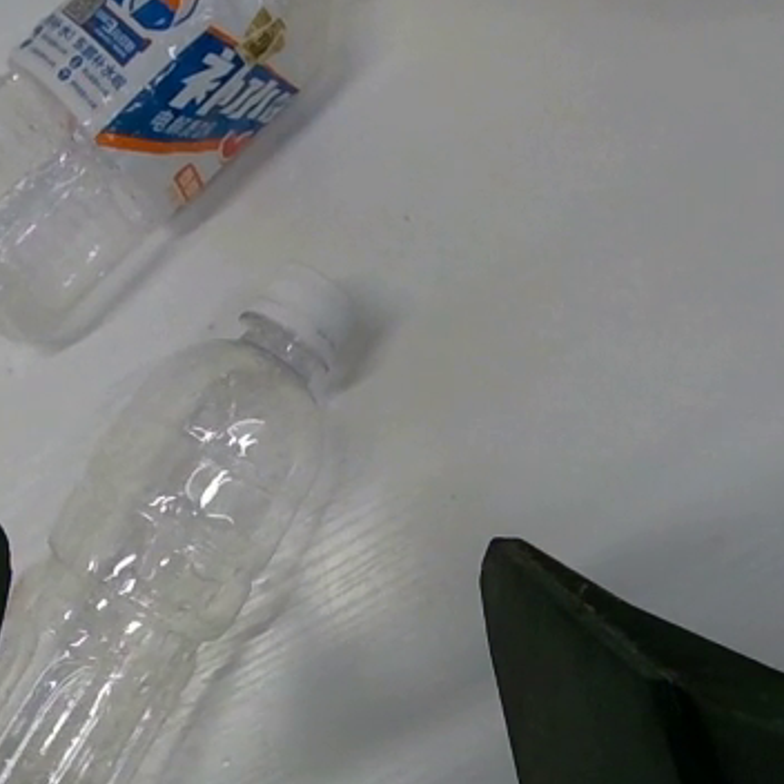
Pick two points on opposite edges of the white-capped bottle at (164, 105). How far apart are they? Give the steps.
Actual size ~ 6.9 cm
Edge pixels: (64, 5), (222, 163)
Apparent size = sqrt((222 - 64)**2 + (163 - 5)**2) = 223 px
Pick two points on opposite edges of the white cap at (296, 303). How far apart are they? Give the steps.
Actual size ~ 3.0 cm
Edge pixels: (267, 284), (349, 338)
Apparent size = sqrt((349 - 267)**2 + (338 - 284)**2) = 98 px
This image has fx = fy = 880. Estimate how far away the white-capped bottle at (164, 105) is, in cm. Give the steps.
Distance from the camera = focal length * actual size / apparent size = 880 * 6.9 / 223 = 27.2 cm
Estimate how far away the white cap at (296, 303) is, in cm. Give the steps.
Distance from the camera = focal length * actual size / apparent size = 880 * 3.0 / 98 = 26.9 cm
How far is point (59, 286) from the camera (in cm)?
28.9
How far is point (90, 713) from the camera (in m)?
0.296
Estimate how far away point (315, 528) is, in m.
0.293
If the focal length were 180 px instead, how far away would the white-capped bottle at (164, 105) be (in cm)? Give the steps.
Distance from the camera = focal length * actual size / apparent size = 180 * 6.9 / 223 = 5.6 cm
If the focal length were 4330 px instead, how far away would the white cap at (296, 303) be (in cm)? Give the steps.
Distance from the camera = focal length * actual size / apparent size = 4330 * 3.0 / 98 = 132.6 cm
